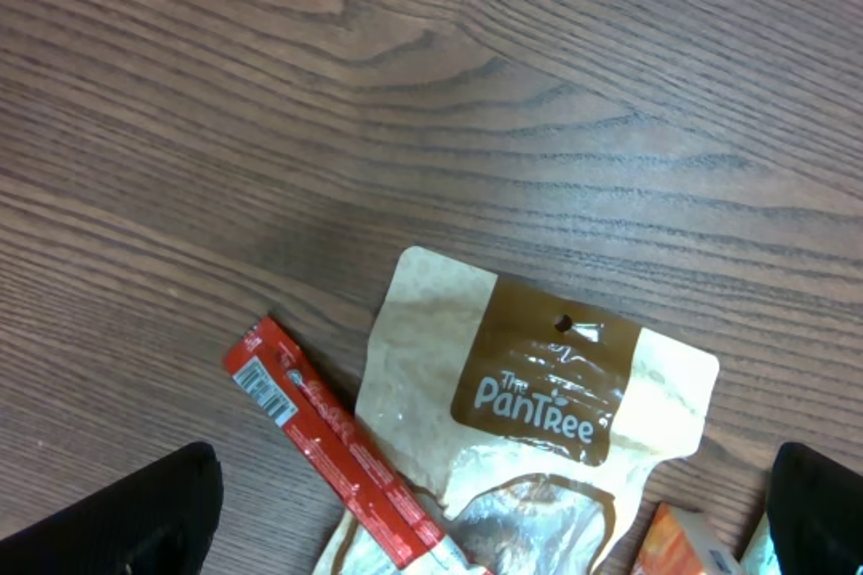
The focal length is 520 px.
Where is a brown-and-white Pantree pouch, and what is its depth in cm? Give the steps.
Position in the image: (528, 401)
Opposite edges: (364, 378), (647, 475)
Span in pixels = sqrt((647 - 364)**2 + (475 - 378)**2) = 299 px
True span ~ 13.6 cm
Distance from the camera = focal length * true span / span in pixels = 520 * 13.6 / 299 = 23.7 cm
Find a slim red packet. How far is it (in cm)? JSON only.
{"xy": [269, 368], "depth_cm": 23.2}
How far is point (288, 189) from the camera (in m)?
0.23
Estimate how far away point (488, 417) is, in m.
0.22
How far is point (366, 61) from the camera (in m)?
0.22
